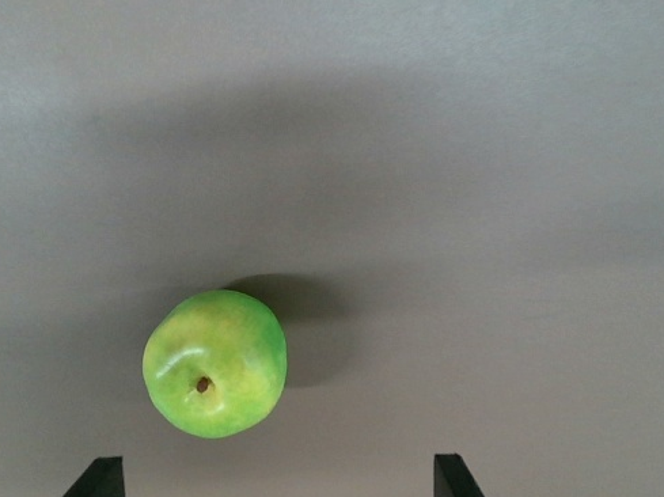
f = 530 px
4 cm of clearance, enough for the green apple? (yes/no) no
